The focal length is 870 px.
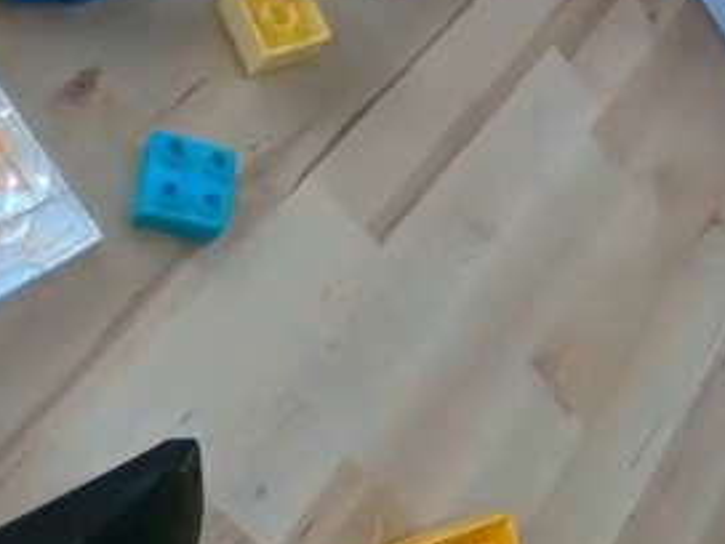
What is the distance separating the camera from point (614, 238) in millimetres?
437

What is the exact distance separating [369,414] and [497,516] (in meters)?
0.07

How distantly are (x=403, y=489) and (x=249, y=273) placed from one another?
0.11 m

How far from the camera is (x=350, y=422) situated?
0.35 meters

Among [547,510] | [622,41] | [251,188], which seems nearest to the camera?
[251,188]

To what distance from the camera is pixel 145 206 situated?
314 millimetres

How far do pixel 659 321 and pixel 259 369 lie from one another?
8.58 inches

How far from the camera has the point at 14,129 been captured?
301 millimetres

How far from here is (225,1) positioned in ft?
1.15

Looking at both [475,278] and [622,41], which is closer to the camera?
[475,278]

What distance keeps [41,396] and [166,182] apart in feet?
0.28

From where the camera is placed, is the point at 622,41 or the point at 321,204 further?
the point at 622,41

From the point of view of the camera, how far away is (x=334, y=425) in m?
0.35

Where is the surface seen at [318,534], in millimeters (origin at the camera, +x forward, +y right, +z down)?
(335, -17, 103)

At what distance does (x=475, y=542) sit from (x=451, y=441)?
0.04m

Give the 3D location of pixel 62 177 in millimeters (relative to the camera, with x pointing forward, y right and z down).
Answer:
(323, -108, -34)

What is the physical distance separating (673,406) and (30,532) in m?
0.40

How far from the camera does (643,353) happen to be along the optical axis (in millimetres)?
429

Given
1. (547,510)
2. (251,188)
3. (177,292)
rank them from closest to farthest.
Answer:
(177,292) < (251,188) < (547,510)

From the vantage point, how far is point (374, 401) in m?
0.36

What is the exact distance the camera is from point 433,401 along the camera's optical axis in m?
0.37

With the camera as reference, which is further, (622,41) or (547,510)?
(622,41)

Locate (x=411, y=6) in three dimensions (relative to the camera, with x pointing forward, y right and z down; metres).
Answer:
(0.410, 0.024, -0.124)
